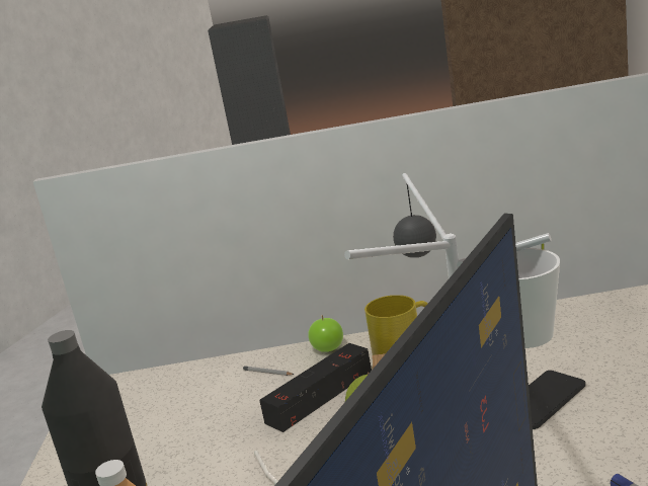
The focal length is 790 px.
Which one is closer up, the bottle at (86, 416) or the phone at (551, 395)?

The bottle

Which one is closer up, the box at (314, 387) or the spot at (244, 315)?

The box at (314, 387)

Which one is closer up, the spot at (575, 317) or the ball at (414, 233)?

The ball at (414, 233)

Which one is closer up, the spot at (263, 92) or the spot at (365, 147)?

The spot at (365, 147)

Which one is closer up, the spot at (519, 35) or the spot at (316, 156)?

The spot at (316, 156)

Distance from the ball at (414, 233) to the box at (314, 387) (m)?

~0.35 m

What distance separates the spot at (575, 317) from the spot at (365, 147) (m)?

~0.49 m

